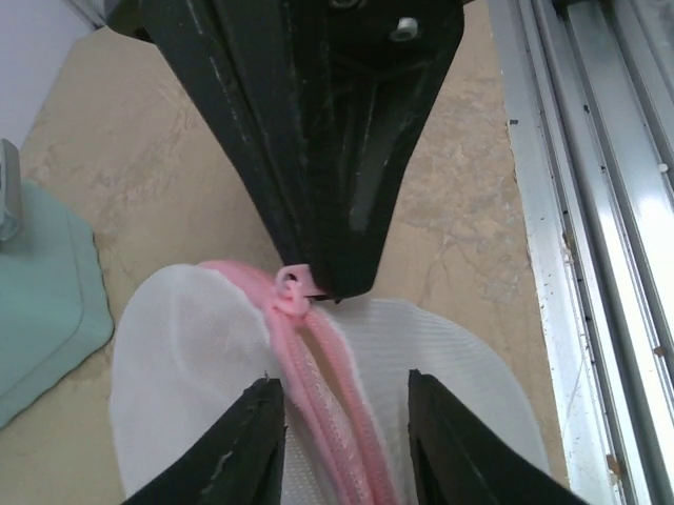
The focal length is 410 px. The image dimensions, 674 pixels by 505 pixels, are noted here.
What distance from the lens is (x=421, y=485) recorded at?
3.32 inches

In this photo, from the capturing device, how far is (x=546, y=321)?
245 mm

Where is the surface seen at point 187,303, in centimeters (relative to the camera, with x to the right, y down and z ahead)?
(-5.4, 1.8, 14.8)

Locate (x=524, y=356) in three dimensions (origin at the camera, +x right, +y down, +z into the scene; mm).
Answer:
(109, 60, 238)

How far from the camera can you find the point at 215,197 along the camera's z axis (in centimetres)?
40.7

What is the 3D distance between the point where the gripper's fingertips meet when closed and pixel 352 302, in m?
0.03

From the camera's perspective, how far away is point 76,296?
350 millimetres

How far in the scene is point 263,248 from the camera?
1.158ft

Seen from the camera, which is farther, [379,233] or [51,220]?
[51,220]

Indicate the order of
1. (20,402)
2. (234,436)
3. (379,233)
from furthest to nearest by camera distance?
(20,402) > (379,233) > (234,436)

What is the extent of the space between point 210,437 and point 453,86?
34.8 centimetres

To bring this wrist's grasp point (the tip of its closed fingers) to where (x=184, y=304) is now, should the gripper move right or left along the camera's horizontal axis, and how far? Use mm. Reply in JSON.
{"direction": "left", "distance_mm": 57}

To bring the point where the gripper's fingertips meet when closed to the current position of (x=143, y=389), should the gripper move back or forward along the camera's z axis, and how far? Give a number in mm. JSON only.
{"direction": "forward", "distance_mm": 73}

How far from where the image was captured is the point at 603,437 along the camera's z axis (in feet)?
0.69

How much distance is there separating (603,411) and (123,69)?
28.32 inches

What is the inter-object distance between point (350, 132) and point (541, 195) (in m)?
0.22

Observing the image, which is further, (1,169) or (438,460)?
(1,169)

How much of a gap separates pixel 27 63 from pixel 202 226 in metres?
0.56

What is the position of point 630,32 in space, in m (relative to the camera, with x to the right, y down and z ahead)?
(0.217, -0.165, 0.302)

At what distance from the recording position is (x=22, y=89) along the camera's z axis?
66.5cm

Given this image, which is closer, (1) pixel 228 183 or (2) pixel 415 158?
(2) pixel 415 158

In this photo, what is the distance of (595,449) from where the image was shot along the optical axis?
0.21m

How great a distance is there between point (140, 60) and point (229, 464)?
2.290 feet

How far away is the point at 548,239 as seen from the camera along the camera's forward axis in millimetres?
265

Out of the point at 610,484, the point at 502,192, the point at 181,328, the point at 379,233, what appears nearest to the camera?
the point at 379,233

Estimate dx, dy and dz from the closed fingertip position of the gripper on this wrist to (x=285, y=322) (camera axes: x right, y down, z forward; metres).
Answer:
(-0.014, -0.018, 0.000)

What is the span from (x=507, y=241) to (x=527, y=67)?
0.16 metres
